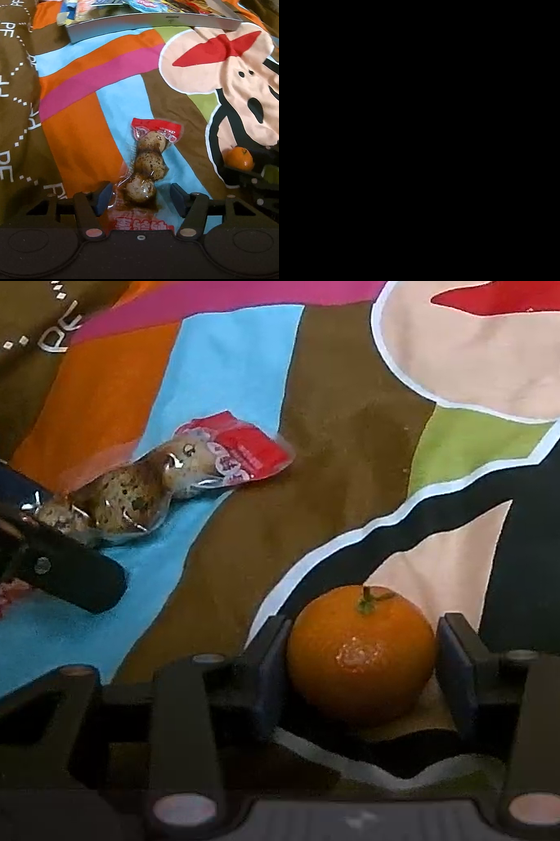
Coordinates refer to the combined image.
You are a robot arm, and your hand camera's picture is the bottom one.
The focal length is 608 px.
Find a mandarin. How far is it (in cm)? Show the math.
Pixel: (362, 656)
Endpoints: (294, 621), (425, 687)
Apparent size = √((425 - 294)² + (687 - 621)²) = 147 px
Actual size ≈ 3.2 cm
Depth = focal length × actual size / apparent size = 608 × 3.2 / 147 = 13.2 cm
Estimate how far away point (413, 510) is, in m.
0.197
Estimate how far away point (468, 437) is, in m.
0.215
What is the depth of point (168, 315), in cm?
27.7
